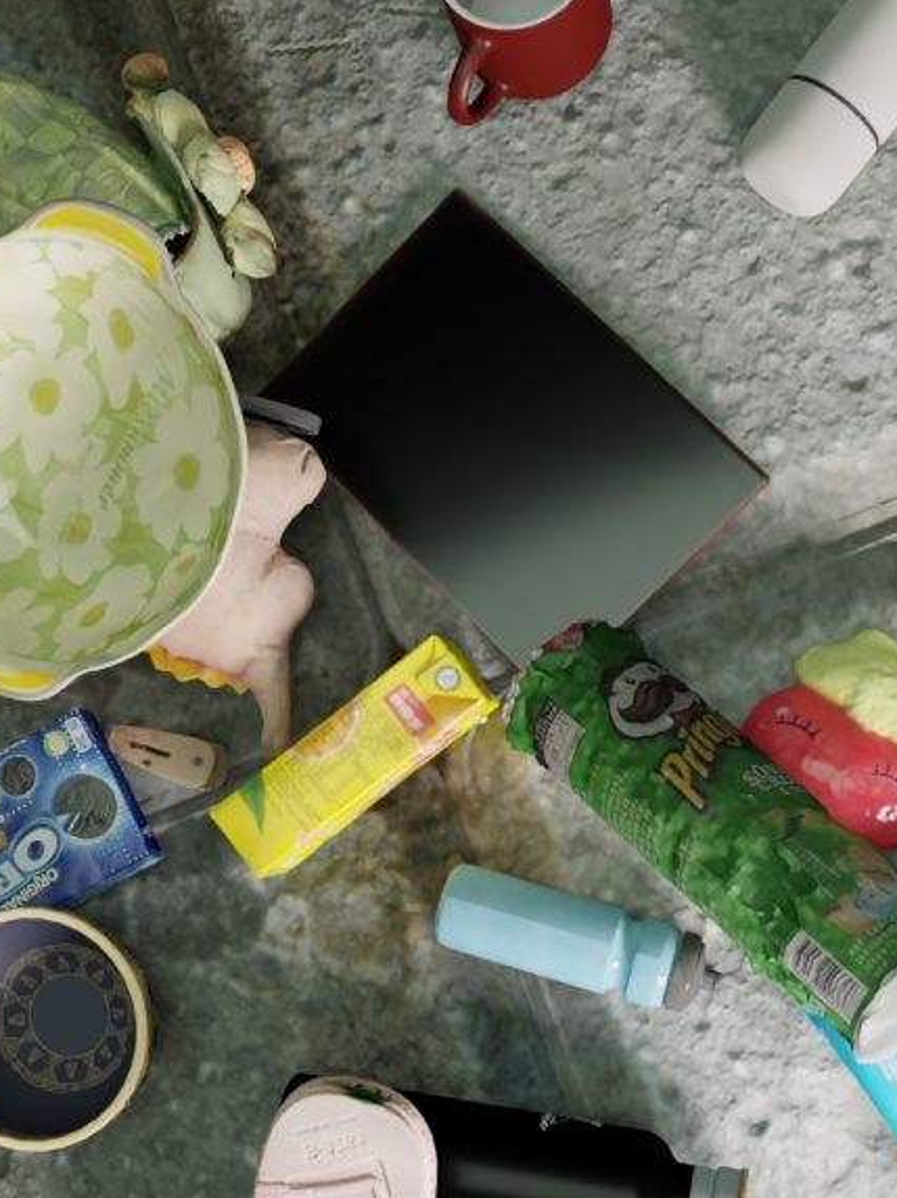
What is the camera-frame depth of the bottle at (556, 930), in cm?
87.6
